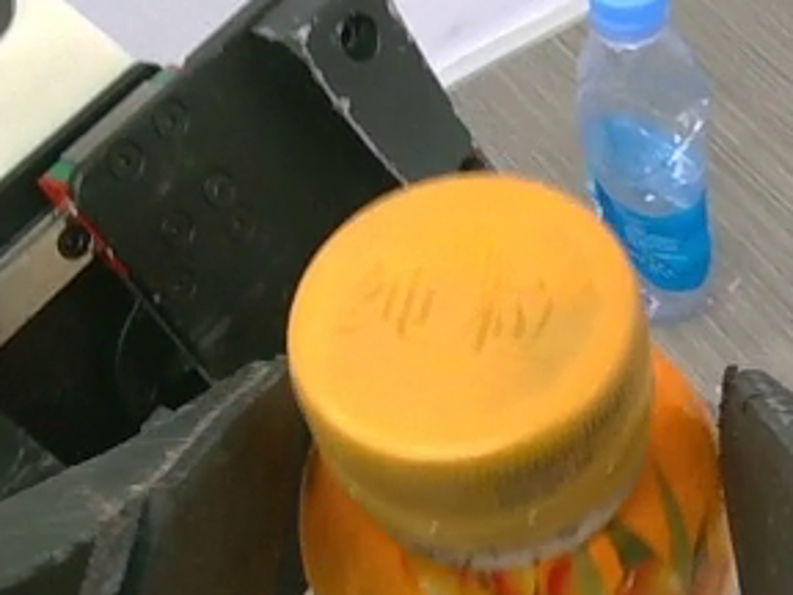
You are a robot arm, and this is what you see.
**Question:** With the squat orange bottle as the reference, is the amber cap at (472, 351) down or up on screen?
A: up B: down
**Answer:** A

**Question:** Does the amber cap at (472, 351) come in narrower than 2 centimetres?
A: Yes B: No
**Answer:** B

